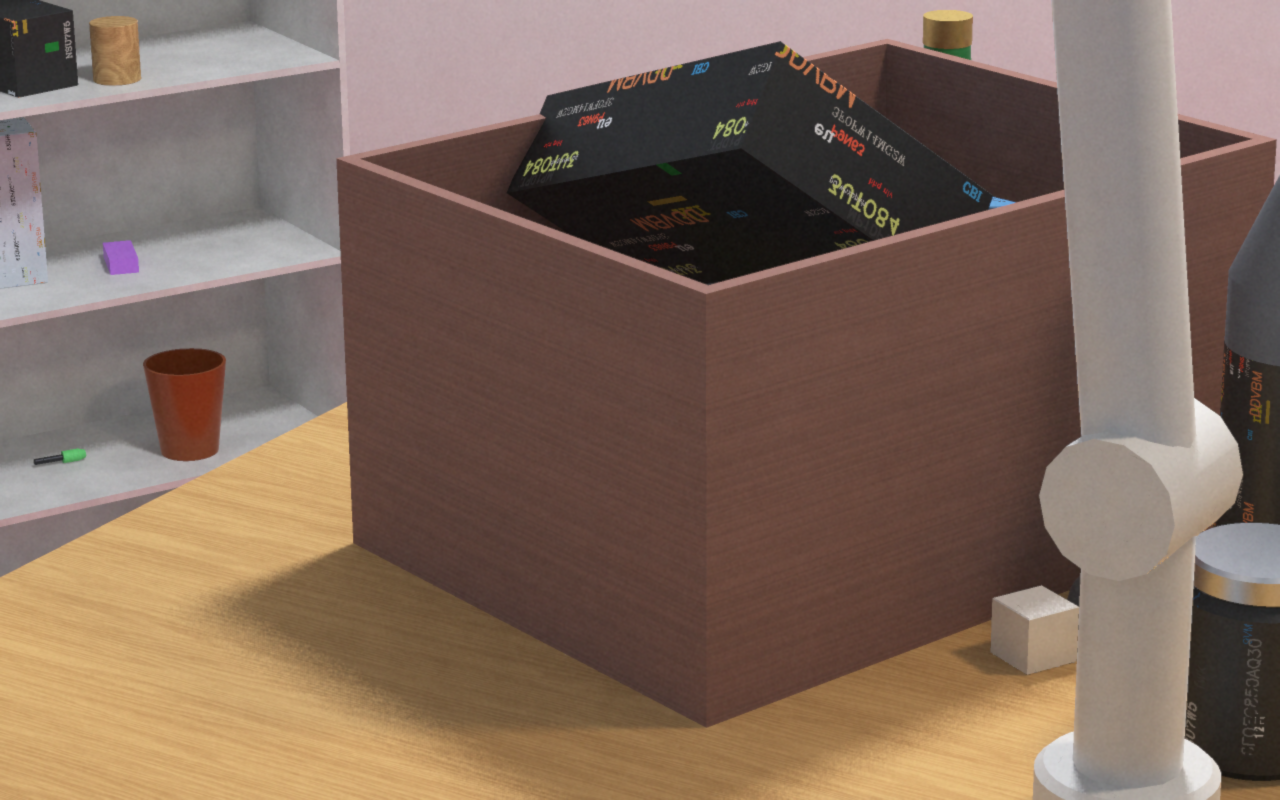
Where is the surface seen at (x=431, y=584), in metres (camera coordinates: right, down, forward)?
(-0.111, 0.099, 1.664)

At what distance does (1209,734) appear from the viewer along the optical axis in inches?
56.65

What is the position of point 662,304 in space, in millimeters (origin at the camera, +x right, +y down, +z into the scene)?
(10, -44, 1451)

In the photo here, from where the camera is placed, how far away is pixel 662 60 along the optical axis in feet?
13.926

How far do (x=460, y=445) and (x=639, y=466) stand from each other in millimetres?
150

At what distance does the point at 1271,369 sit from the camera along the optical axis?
153.5 cm

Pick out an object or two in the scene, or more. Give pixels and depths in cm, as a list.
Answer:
- box [733,167]: 156.2 cm

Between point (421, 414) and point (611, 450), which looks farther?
point (421, 414)

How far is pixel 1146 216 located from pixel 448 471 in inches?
18.73

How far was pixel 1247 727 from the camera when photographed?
1428 millimetres

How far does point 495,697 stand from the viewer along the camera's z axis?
153.4 centimetres

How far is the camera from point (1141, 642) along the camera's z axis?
1.339 m

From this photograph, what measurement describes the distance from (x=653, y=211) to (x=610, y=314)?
0.595ft

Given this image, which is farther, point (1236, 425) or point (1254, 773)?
point (1236, 425)

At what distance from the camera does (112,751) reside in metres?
1.482

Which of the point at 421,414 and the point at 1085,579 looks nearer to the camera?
the point at 1085,579

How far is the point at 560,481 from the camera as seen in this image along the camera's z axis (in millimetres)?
1549

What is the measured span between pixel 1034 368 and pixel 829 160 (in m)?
0.149
